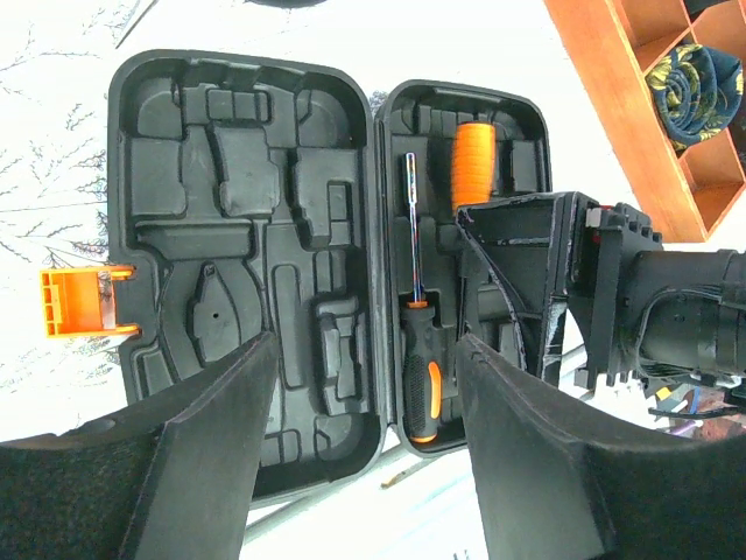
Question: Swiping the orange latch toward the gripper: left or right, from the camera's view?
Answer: right

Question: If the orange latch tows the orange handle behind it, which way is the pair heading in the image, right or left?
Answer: left

